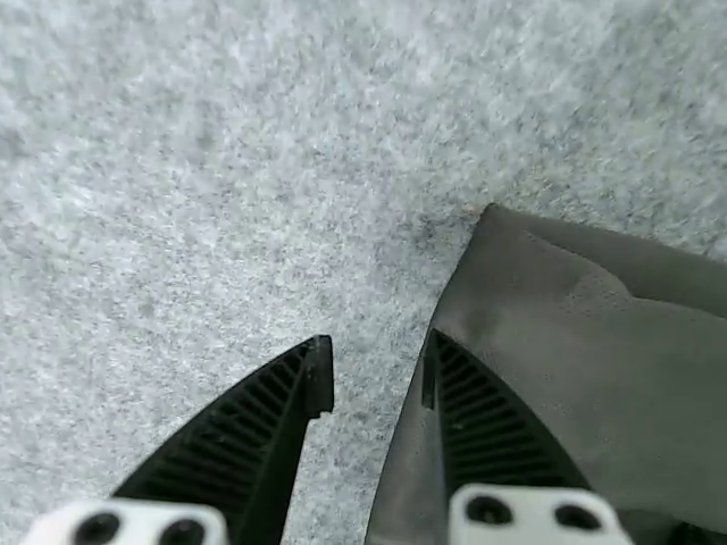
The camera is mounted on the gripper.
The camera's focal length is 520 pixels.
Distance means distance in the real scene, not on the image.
Prompt: how far apart the spot at pixel (x=718, y=441) and the spot at pixel (x=57, y=169)
No need to be exact. Say it as you would aloud.
Response: twenty-three centimetres

Prompt: Do you think the spot at pixel (x=274, y=324) or the spot at pixel (x=57, y=169) is closer to the camera?
Response: the spot at pixel (x=57, y=169)

Prompt: 30 centimetres: is the spot at pixel (x=460, y=216) farther than that from the camera?
Response: no

Prompt: The spot at pixel (x=665, y=175) or the spot at pixel (x=718, y=441), which one's closer?
Response: the spot at pixel (x=665, y=175)

Prompt: farther from camera: the spot at pixel (x=80, y=187) or the spot at pixel (x=223, y=386)?
Response: the spot at pixel (x=223, y=386)

Prompt: How long would a straight line from the spot at pixel (x=665, y=175) to the spot at pixel (x=80, y=187) be? No need to be exact. Say it as you would aloud.
Response: seventeen centimetres

Prompt: Not the pixel distance, the real one: how far is the spot at pixel (x=274, y=324) from the spot at pixel (x=460, y=216)? No need to be exact. Say it as you would aloud.
Response: seven centimetres

